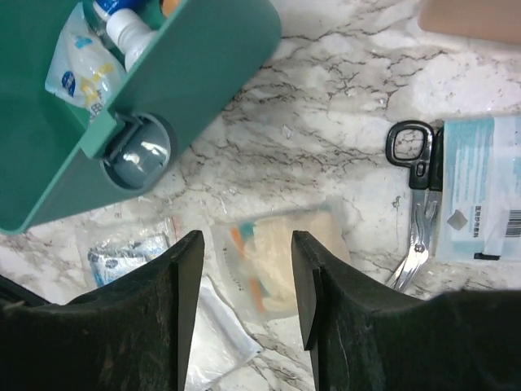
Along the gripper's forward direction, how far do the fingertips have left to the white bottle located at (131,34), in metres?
about 0.168 m
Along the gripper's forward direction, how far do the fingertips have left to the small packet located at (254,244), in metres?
about 0.059 m
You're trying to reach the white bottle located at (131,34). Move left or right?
left
